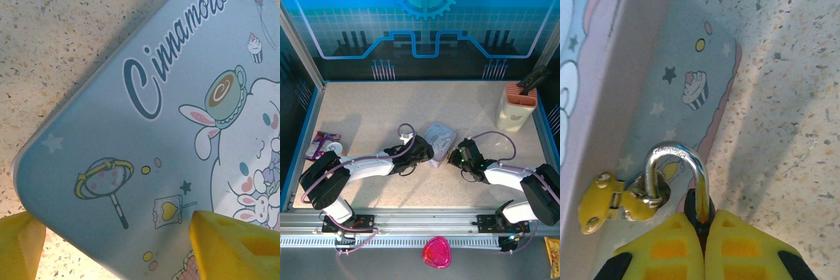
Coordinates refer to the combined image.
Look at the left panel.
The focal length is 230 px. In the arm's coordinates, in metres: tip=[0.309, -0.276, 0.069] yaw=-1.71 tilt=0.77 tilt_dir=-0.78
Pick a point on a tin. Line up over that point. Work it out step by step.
Tin: pixel (160, 146)
Where the gripper would land: (116, 222)
Offset right in the picture: about 0.017 m
Offset up in the picture: about 0.032 m
Picture right, in the arm's axes = (cos(yaw), sin(yaw)) = (cos(-1.71), sin(-1.71)) = (-0.139, -0.990)
Picture up, in the arm's axes = (-sin(yaw), cos(yaw)) = (0.990, -0.139)
Move = offset right * picture right + offset up * picture up = 0.017 * (-0.139, -0.990) + 0.032 * (0.990, -0.139) = (0.029, -0.021) m
Target = tip + move = (0.309, -0.276) + (0.029, -0.021) = (0.338, -0.297) m
Distance to move = sqrt(0.029^2 + (-0.021)^2) = 0.036 m
Lined up already (within 0.02 m)? 0.036 >= 0.02, so no
